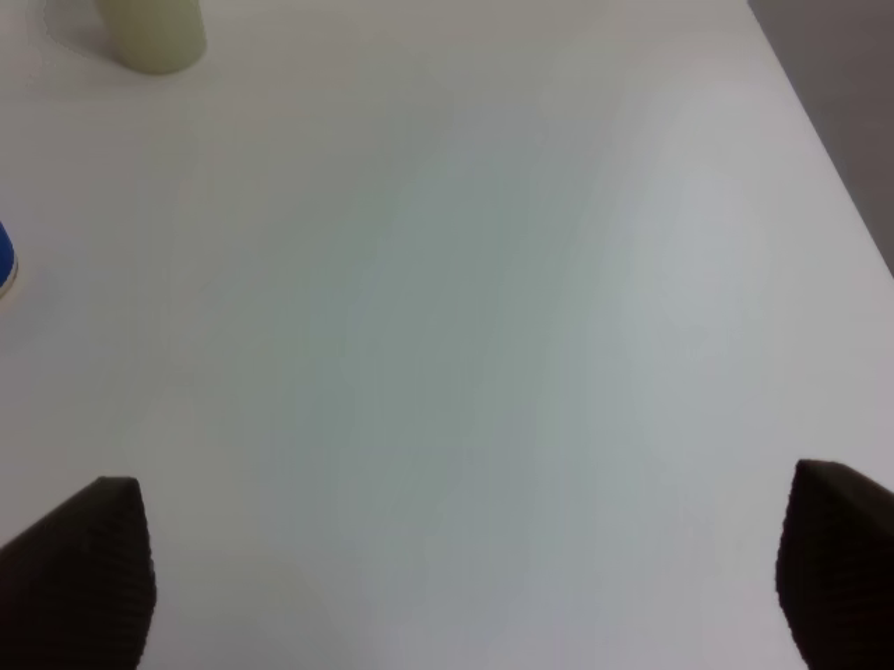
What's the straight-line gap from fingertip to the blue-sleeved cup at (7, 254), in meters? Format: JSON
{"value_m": 0.352}

